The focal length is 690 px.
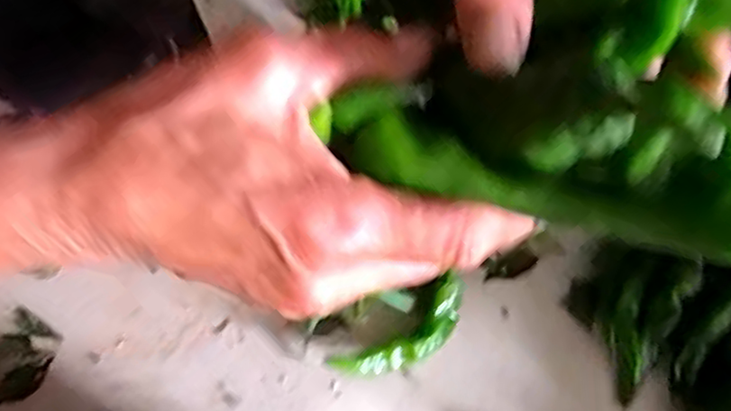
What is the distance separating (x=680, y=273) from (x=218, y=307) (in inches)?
14.03

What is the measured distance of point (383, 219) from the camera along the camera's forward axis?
0.640 ft

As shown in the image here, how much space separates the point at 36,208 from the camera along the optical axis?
0.652 feet

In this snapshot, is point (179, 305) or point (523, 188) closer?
point (523, 188)

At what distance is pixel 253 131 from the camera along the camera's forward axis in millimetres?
195

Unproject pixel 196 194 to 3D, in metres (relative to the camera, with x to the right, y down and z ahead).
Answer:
(-0.046, -0.003, 0.192)

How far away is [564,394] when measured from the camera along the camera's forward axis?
0.523 meters

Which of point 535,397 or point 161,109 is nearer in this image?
point 161,109

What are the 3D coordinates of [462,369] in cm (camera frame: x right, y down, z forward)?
(7.7, 12.9, 53.6)

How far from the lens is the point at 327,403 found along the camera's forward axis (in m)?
0.535

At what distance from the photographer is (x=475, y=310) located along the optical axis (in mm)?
551

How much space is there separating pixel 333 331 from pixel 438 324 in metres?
0.085

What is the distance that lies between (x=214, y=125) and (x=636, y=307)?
0.416 meters

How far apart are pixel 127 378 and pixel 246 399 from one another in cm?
9.8

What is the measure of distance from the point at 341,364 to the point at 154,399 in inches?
5.99

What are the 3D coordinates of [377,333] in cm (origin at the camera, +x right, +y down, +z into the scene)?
(1.0, 10.0, 53.9)

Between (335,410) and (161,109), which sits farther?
(335,410)

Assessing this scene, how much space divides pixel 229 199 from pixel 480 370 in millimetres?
390

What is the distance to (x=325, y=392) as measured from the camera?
537mm

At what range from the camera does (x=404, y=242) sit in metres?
0.198

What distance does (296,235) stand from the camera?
0.192 m

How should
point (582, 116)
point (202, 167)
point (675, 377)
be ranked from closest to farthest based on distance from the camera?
point (582, 116), point (202, 167), point (675, 377)

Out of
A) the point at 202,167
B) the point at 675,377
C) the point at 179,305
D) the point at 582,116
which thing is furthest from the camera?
the point at 179,305
